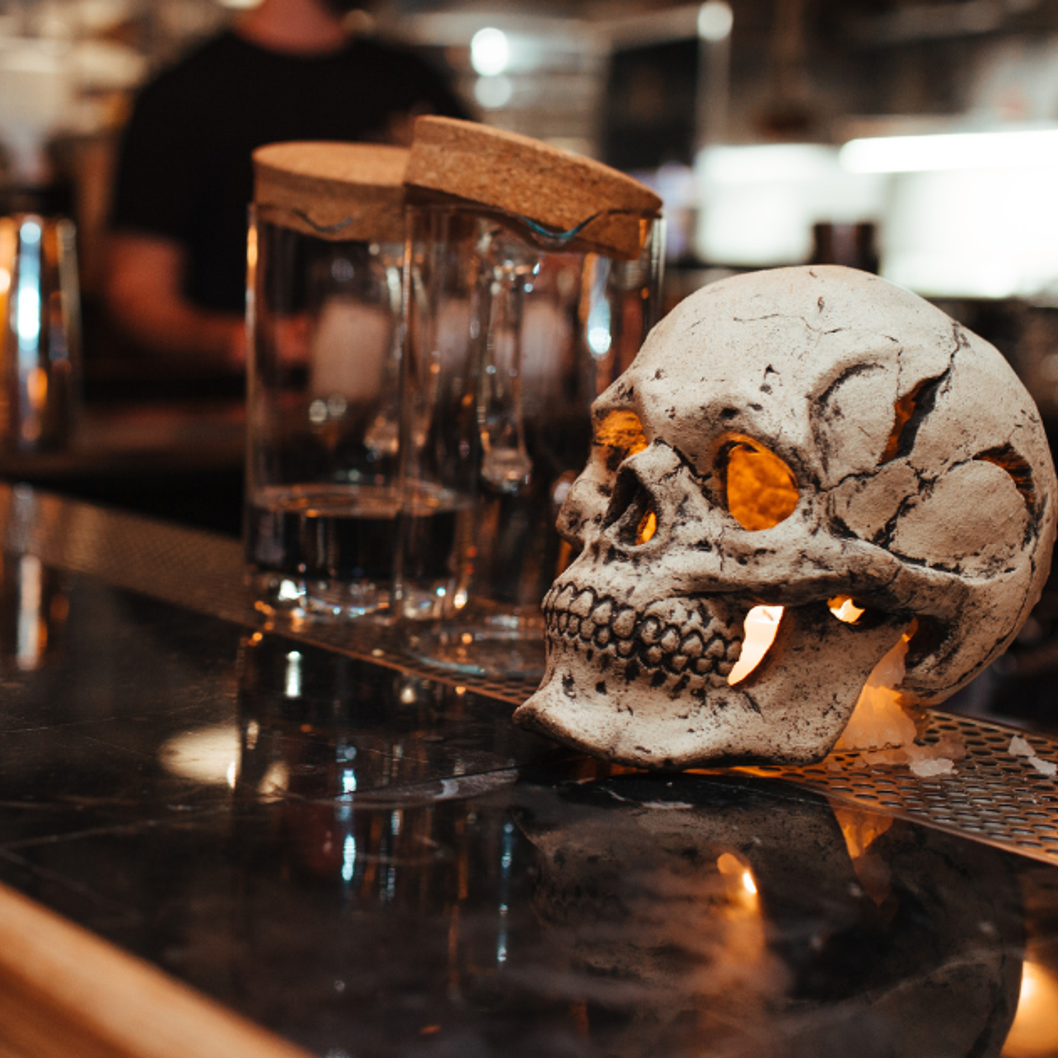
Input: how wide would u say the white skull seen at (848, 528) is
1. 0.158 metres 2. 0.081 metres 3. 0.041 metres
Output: 1. 0.158 metres
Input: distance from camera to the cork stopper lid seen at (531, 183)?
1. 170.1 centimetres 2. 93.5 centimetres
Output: 2. 93.5 centimetres
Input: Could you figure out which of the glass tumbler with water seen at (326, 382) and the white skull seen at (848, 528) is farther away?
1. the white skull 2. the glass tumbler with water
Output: 2. the glass tumbler with water
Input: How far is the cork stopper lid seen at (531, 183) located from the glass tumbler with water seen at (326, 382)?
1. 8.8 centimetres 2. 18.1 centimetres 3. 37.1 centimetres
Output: 2. 18.1 centimetres
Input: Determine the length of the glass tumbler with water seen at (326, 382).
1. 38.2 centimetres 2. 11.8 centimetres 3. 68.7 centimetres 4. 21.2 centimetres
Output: 4. 21.2 centimetres
